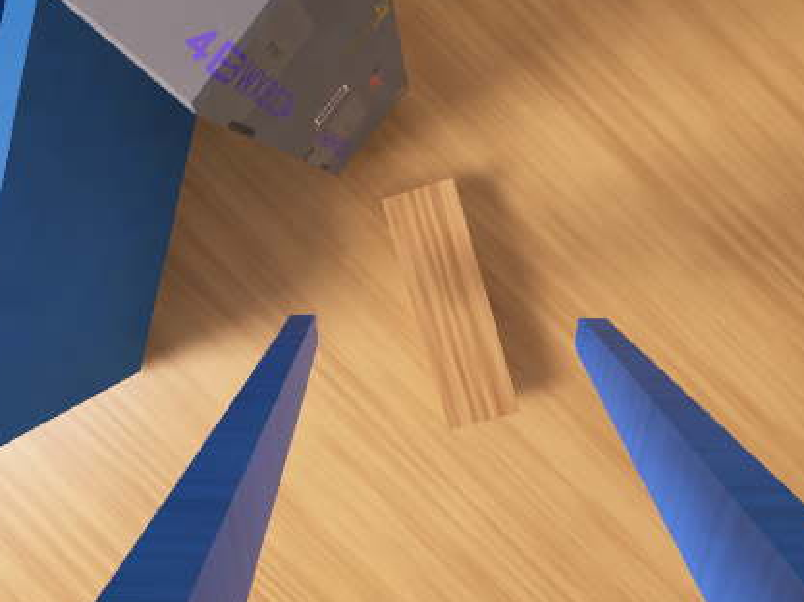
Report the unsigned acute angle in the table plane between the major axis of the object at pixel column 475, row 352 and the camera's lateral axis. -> approx. 74 degrees
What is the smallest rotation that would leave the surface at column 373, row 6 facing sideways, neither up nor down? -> approx. 0 degrees
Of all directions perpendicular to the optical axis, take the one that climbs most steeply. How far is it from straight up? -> approx. 79 degrees
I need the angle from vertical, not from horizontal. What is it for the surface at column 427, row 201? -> approx. 90 degrees
